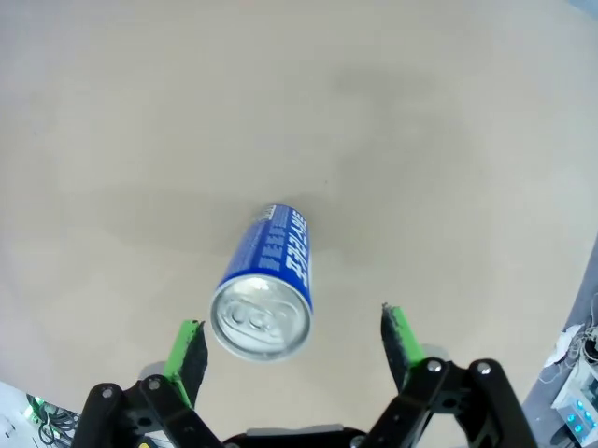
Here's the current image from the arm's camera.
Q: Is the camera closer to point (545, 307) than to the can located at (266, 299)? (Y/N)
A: N
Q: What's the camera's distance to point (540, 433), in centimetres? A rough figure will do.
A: 166
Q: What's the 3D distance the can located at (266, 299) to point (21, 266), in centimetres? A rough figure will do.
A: 34
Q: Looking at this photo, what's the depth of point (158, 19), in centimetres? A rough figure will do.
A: 22
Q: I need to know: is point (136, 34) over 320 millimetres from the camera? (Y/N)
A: N
